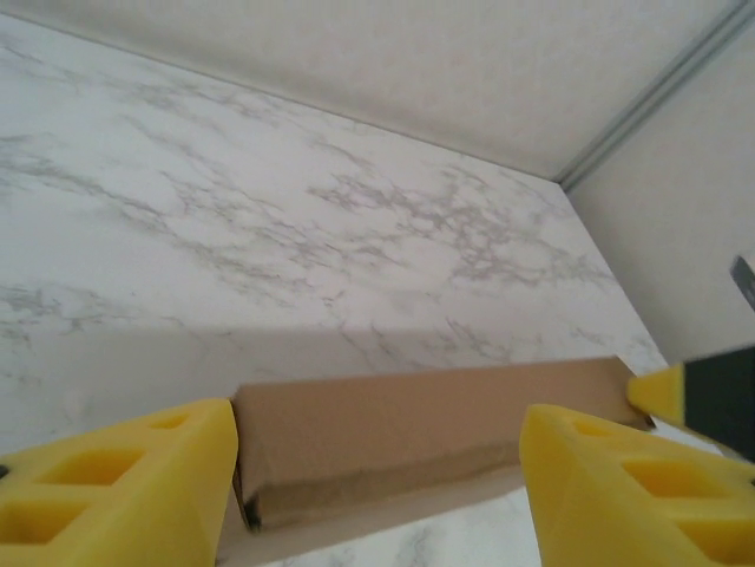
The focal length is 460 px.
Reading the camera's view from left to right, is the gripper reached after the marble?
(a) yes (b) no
a
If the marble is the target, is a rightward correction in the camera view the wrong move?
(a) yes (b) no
a
